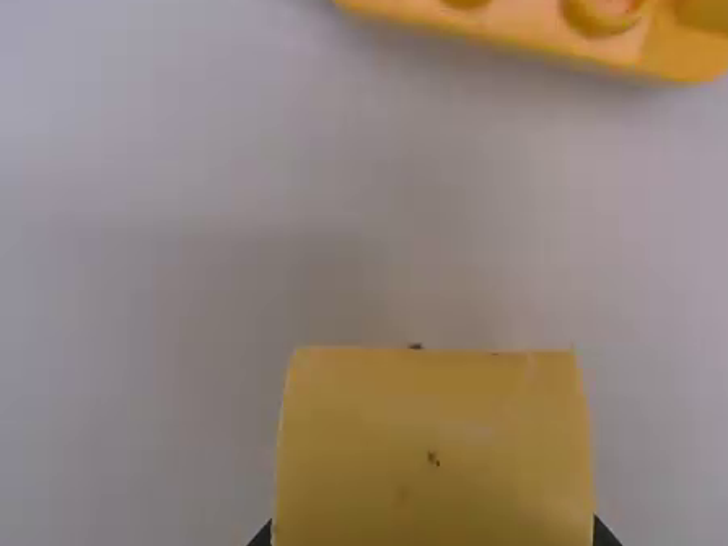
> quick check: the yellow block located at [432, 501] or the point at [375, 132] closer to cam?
The nearer to the camera, of the yellow block located at [432, 501] and the point at [375, 132], is the yellow block located at [432, 501].
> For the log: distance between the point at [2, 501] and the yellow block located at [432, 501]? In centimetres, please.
Going straight from the point at [2, 501] to the yellow block located at [432, 501] covers 8.8 cm.
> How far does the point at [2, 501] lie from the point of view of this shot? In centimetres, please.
The z-distance from the camera to the point at [2, 501] is 11.3 cm.
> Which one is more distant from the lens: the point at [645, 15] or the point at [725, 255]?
Depth comparison of the point at [645, 15] and the point at [725, 255]: the farther is the point at [725, 255].
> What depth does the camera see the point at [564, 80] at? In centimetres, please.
Relative to the camera, the point at [564, 80] sits at a depth of 9.1 cm.
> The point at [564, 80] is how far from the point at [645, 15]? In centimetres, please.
The Euclidean distance from the point at [645, 15] to the point at [564, 80] measures 2.2 cm.
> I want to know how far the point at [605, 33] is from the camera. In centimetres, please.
Along the camera's viewing axis, the point at [605, 33] is 7.0 cm out.
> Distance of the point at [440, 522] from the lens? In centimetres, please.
The camera is separated from the point at [440, 522] by 6.0 cm.
